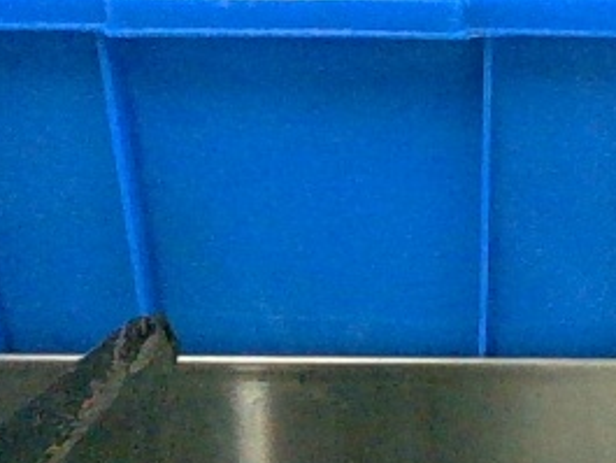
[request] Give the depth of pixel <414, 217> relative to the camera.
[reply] approximately 35.3 cm
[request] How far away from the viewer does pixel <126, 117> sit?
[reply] approximately 35.2 cm
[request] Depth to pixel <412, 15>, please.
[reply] approximately 30.3 cm
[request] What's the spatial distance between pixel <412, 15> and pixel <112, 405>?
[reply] approximately 23.7 cm
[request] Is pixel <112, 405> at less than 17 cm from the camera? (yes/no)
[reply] yes
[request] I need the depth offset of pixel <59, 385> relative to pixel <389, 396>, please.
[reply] approximately -29.1 cm
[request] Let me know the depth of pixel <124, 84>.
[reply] approximately 34.5 cm
